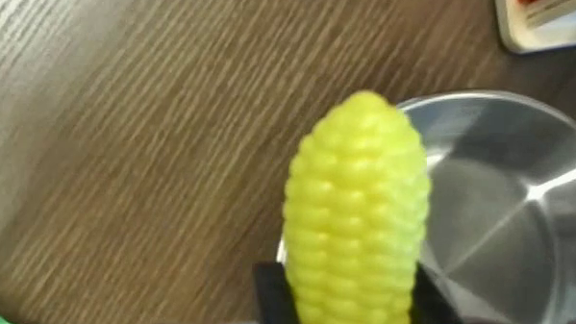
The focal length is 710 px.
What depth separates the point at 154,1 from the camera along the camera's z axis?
264 mm

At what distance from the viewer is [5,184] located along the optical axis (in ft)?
0.833

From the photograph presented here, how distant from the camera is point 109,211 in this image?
261mm

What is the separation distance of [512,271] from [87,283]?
0.549ft

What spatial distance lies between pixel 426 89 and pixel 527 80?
0.041 metres

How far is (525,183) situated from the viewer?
288 millimetres

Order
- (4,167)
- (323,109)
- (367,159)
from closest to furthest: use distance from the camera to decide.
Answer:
1. (367,159)
2. (4,167)
3. (323,109)

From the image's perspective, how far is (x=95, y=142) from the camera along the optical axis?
0.260 m

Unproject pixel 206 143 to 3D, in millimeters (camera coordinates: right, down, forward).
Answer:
(-31, -7, 268)

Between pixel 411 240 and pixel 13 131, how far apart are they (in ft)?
0.542

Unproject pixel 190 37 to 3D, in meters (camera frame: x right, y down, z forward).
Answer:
(-0.037, -0.046, 0.267)

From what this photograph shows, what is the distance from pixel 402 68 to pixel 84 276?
0.145 metres

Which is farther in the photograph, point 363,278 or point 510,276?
point 510,276

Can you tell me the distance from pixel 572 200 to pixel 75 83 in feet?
0.644

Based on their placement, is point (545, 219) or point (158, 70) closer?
point (158, 70)

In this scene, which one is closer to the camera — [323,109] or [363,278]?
[363,278]

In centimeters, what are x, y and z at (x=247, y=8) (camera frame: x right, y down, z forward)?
(-1.6, -5.7, 27.0)

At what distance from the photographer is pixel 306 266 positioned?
0.509ft

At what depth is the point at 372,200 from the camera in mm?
149

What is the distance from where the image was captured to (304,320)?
6.13 inches

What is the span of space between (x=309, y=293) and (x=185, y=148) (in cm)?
12.4

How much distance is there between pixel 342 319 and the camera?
0.152 m

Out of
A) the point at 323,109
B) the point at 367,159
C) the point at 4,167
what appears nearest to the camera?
the point at 367,159
